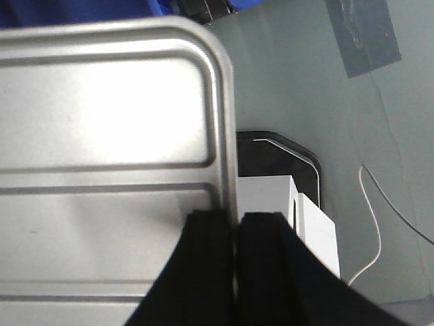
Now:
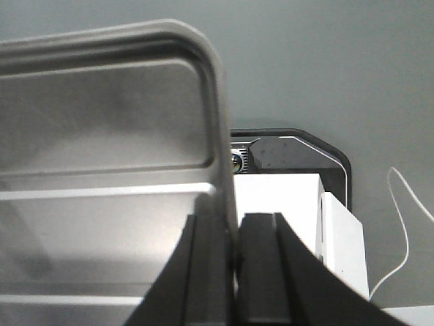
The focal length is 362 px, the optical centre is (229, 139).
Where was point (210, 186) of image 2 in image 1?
moved
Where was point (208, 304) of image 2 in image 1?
on the gripper
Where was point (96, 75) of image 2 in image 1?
moved
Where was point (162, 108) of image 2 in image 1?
moved
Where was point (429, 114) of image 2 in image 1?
[396, 116]
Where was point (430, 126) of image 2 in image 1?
[397, 127]
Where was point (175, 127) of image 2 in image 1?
moved
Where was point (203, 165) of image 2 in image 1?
moved
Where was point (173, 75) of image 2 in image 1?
moved
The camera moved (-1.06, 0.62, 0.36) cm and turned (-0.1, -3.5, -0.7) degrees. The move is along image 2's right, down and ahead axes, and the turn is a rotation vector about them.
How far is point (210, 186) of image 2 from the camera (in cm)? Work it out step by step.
In image 1: it moved, so can't triangulate
Depth by eye: about 15.0 cm
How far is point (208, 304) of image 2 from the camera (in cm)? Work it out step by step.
In image 1: it moves with the camera, so can't triangulate
Depth by eye: about 7.8 cm
